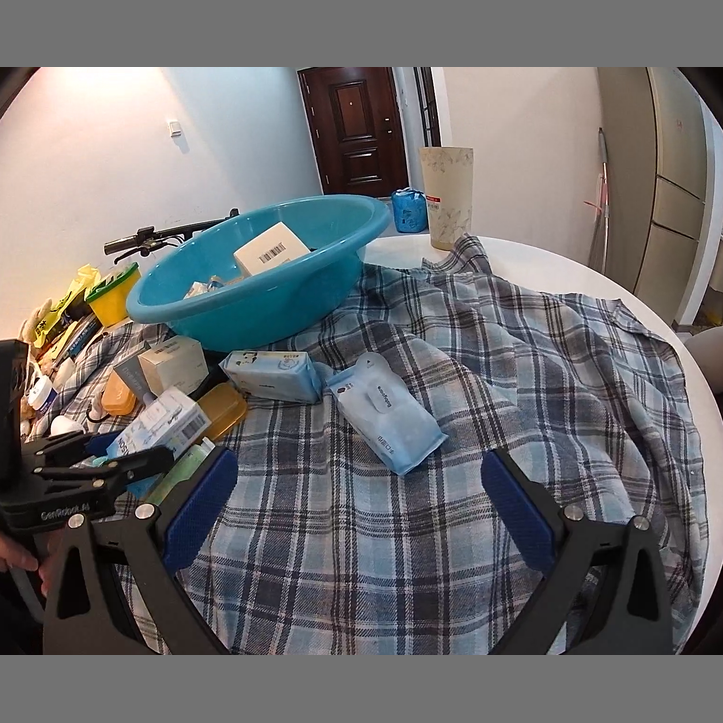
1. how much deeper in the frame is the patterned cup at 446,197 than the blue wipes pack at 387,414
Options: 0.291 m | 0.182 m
0.182 m
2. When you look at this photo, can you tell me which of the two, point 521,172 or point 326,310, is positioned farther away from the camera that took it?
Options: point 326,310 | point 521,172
point 521,172
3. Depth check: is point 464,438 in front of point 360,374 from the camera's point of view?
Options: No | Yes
Yes
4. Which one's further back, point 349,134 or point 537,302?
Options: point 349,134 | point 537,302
point 349,134
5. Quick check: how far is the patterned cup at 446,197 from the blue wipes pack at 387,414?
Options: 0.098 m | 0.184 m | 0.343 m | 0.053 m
0.343 m
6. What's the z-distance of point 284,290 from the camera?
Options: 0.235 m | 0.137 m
0.235 m
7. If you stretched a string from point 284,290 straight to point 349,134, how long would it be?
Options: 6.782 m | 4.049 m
4.049 m
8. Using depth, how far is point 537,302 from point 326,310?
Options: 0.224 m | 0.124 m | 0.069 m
0.224 m
